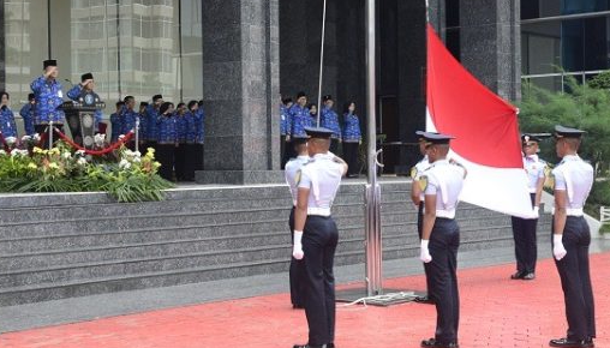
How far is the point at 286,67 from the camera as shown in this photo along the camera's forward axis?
3017cm

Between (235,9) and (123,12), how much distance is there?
8.18m

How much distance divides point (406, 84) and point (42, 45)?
11.6 meters

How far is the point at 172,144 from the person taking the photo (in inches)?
897

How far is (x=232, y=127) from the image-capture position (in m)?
18.5

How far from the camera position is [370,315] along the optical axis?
11015 mm

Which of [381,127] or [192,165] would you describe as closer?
[192,165]

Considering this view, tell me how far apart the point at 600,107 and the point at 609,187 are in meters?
1.98

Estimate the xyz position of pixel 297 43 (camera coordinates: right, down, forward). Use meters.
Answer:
(-0.23, -3.81, 30.19)

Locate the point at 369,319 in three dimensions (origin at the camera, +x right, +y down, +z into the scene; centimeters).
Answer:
(66, 150, 1069)

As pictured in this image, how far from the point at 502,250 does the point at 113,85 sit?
11.4m

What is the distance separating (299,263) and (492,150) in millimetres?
2754

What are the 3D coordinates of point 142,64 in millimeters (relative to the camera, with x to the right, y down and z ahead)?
(-4149, -2801, 26290)

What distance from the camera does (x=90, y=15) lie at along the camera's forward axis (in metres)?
24.9

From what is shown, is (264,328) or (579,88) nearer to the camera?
(264,328)

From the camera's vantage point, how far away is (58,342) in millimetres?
9475

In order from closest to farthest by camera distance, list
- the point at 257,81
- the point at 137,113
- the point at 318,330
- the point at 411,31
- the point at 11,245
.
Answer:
the point at 318,330 < the point at 11,245 < the point at 257,81 < the point at 137,113 < the point at 411,31

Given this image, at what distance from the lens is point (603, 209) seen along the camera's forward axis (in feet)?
73.2

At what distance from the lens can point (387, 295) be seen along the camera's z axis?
12.0m

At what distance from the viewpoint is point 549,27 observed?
37.0 m

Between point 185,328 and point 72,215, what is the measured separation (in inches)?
160

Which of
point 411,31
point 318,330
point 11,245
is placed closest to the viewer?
point 318,330

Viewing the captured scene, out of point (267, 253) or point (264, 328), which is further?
point (267, 253)
